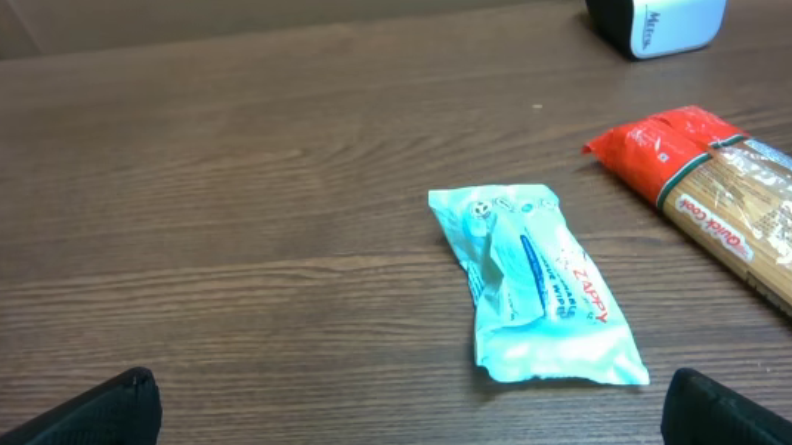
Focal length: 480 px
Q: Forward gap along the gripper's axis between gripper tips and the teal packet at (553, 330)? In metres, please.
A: 0.117m
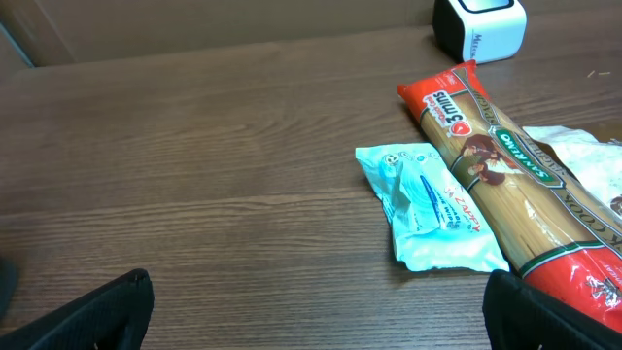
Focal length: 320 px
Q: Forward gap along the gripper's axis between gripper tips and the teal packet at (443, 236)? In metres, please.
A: 0.120m
